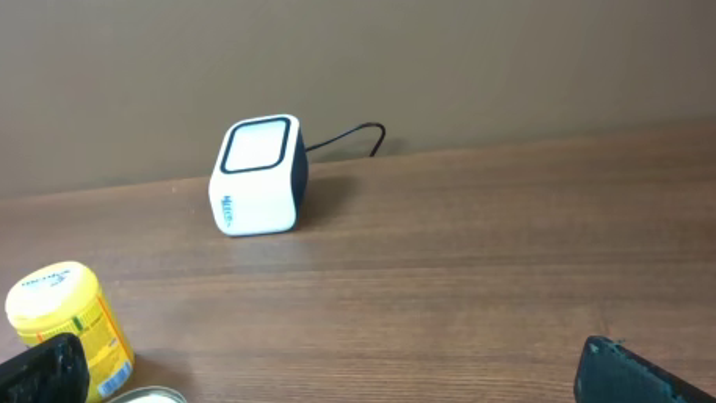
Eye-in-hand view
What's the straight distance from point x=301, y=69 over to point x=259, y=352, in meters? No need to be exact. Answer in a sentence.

The 3D distance between point x=301, y=69 and point x=259, y=352 comes to 0.37 metres.

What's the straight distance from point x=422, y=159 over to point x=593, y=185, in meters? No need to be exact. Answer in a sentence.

The 3D distance between point x=422, y=159 and point x=593, y=185 comes to 0.20 metres.

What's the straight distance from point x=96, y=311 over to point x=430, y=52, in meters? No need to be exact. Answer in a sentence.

The 3D distance between point x=96, y=311 and point x=430, y=52 comes to 0.44 metres.

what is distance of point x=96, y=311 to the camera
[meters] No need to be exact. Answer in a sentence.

Seen from the camera, point x=96, y=311 lies at a depth of 0.34 metres.

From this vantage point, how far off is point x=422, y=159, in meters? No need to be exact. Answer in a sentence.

From the viewpoint of this photo, point x=422, y=159 is 0.62 metres away.

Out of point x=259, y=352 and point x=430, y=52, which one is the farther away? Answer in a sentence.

Of point x=259, y=352 and point x=430, y=52, the more remote from the camera is point x=430, y=52.

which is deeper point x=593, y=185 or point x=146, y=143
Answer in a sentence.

Seen from the camera, of point x=593, y=185 and point x=146, y=143 the further one is point x=146, y=143.

